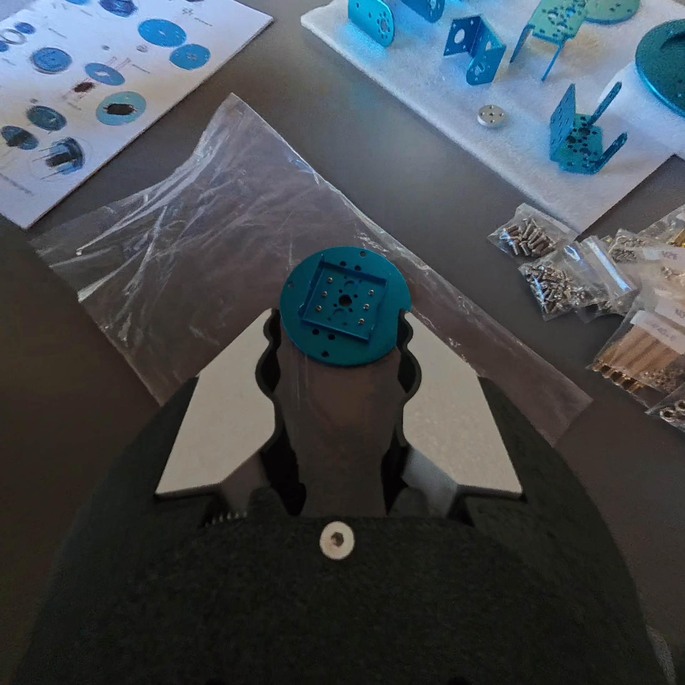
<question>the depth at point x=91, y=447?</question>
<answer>It's about 15.4 cm away.</answer>
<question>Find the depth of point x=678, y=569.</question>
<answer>It's about 13.4 cm away.</answer>
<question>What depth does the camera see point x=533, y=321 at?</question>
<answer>17.5 cm, roughly.</answer>
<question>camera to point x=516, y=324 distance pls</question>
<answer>Looks like 17.4 cm.</answer>
